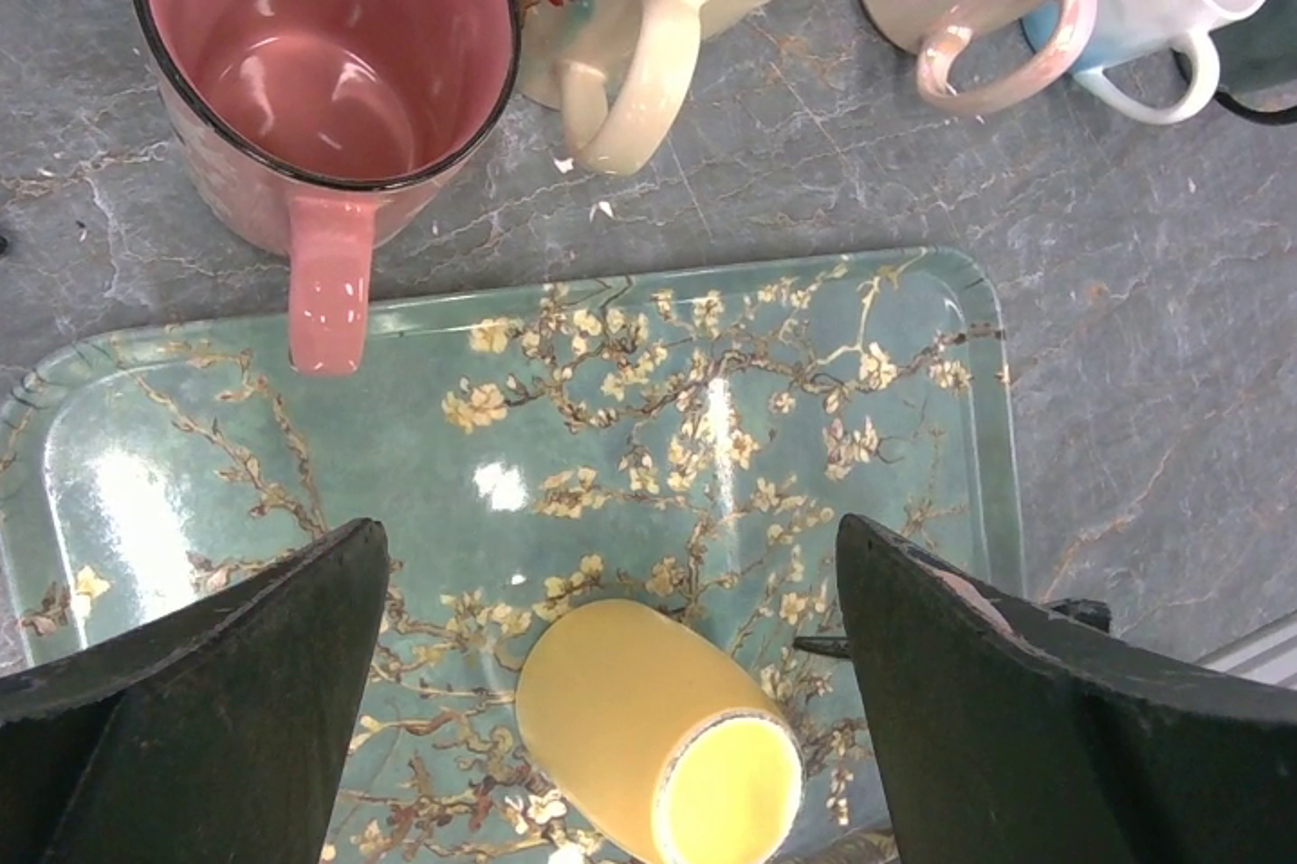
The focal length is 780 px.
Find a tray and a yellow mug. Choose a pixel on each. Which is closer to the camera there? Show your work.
Tray: pixel (603, 437), depth ≈ 33.4 cm
Yellow mug: pixel (655, 735), depth ≈ 24.5 cm
Comparison: 24.5 < 33.4
Answer: yellow mug
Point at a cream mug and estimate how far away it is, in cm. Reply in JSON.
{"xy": [603, 45], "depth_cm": 26.0}
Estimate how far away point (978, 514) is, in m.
0.435
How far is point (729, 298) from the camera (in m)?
0.360
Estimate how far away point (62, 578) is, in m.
0.253
